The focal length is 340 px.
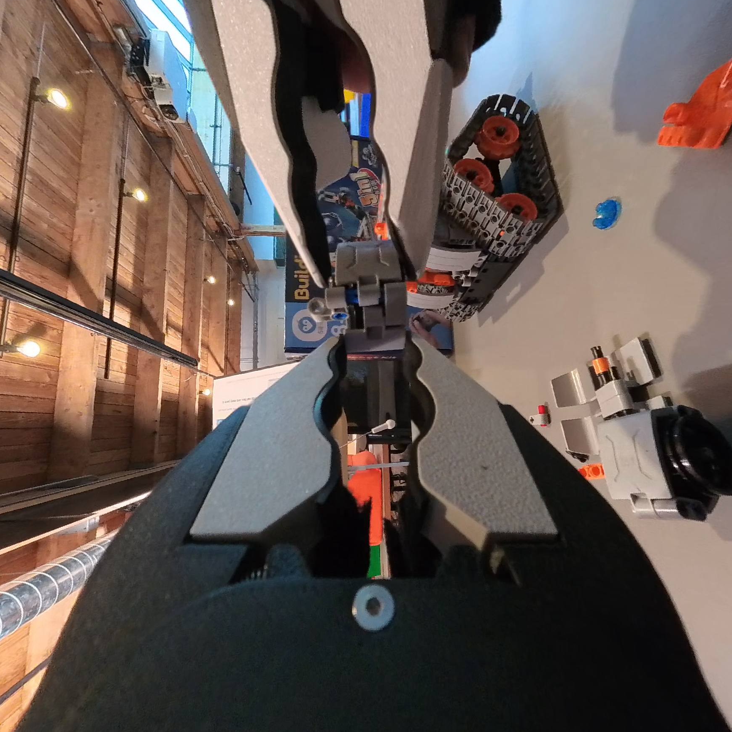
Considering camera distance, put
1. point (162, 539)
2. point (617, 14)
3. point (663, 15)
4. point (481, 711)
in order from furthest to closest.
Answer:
point (617, 14)
point (663, 15)
point (162, 539)
point (481, 711)

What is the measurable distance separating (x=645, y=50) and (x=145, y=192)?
5683mm

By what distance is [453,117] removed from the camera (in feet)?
1.485

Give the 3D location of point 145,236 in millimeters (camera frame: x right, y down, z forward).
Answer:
(-2927, -1724, 4701)

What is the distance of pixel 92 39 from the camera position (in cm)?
379.7

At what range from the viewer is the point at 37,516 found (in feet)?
6.898

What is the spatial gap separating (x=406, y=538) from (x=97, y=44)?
19.159 feet

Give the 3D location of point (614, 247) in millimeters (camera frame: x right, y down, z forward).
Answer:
(144, -68, 192)

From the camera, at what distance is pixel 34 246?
119.84 inches

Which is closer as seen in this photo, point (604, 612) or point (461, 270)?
point (604, 612)

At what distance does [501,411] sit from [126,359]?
16.373 ft

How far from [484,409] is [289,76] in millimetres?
133

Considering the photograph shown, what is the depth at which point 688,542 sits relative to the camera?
149 millimetres

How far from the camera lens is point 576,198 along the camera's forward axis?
224 millimetres

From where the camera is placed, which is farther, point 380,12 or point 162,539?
point 380,12

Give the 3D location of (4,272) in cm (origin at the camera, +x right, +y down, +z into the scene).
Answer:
(-229.9, -59.1, 227.5)

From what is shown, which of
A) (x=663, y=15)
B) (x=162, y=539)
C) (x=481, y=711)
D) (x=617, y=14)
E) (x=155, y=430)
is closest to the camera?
(x=481, y=711)

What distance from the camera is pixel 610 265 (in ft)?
0.640

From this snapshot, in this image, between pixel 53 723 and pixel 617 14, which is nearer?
pixel 53 723

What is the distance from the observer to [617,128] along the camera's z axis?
0.191m

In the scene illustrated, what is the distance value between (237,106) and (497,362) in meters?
0.286

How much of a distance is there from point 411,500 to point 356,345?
7.0 cm

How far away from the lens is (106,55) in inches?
151.62
